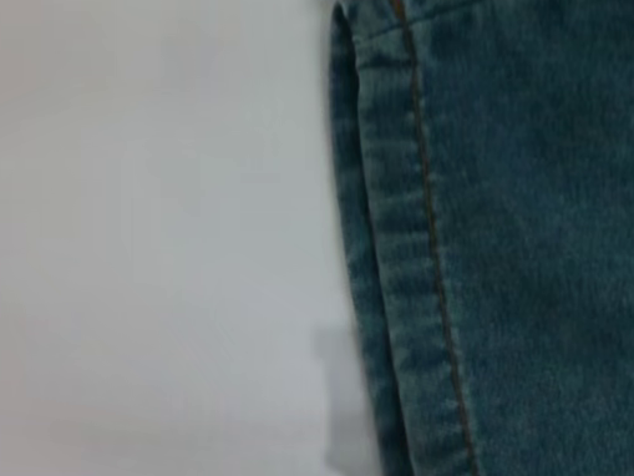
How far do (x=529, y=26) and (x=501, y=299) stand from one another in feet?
0.230

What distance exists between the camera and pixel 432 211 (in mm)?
196

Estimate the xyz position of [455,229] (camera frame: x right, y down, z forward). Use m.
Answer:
(0.035, -0.002, 0.195)

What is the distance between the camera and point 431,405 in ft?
0.640

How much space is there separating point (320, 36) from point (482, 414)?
10.7 cm

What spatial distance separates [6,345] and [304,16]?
0.118m

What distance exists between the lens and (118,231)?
20.3cm

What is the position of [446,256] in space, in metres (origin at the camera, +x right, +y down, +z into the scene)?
(0.033, 0.005, 0.196)

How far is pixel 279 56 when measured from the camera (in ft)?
0.666

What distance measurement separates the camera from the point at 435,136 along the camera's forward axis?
0.196 m

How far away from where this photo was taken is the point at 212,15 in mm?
204

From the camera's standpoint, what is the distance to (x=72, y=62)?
8.07 inches

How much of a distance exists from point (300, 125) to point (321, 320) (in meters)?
0.052

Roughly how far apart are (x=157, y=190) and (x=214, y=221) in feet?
0.058

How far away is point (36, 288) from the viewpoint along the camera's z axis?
7.99 inches

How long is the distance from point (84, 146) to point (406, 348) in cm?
10.1

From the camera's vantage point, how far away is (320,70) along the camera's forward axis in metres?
0.203

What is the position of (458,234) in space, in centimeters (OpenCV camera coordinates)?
(3.6, -0.1, 19.5)
